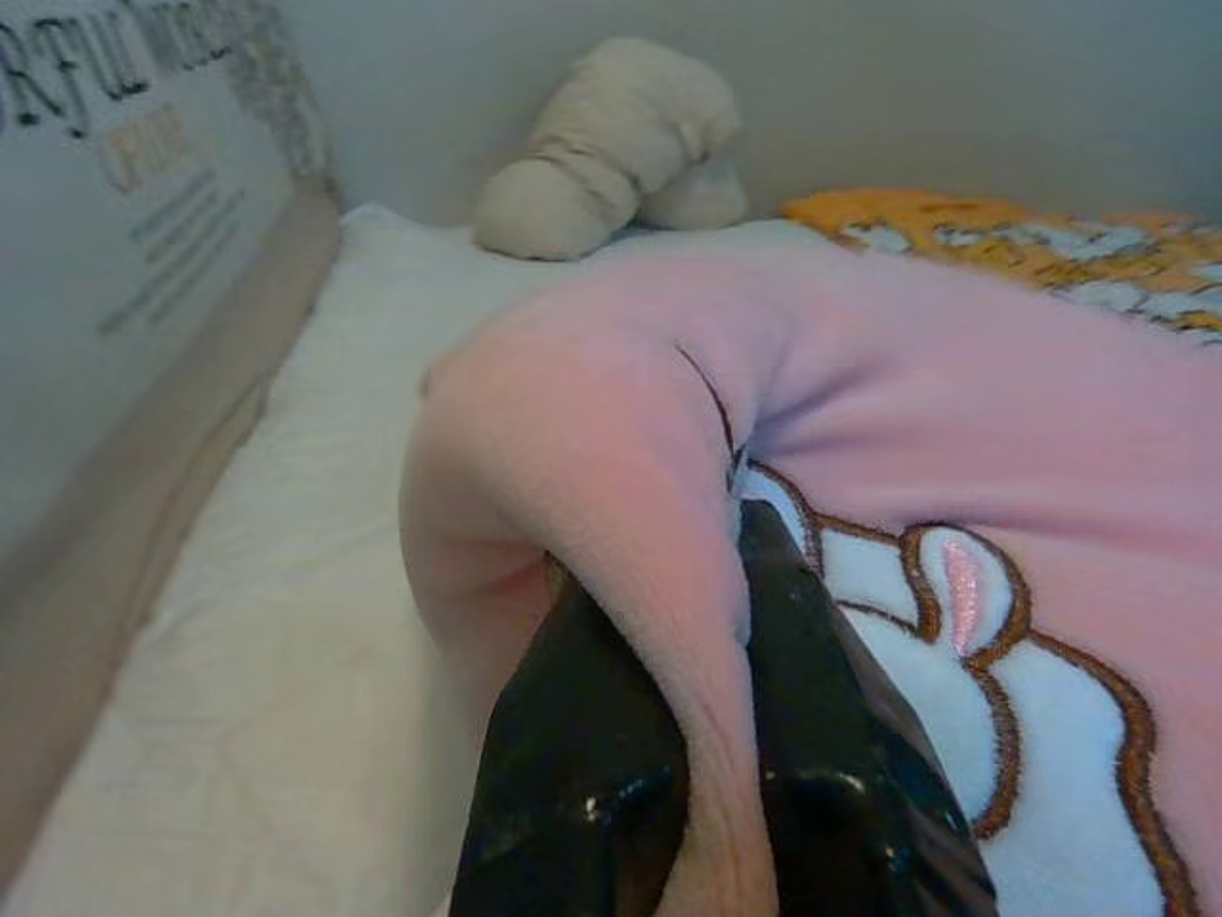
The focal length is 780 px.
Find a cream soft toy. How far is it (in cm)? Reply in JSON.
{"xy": [611, 163], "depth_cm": 107.8}
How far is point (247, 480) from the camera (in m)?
0.586
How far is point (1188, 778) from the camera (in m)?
0.085
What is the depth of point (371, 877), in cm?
33.3
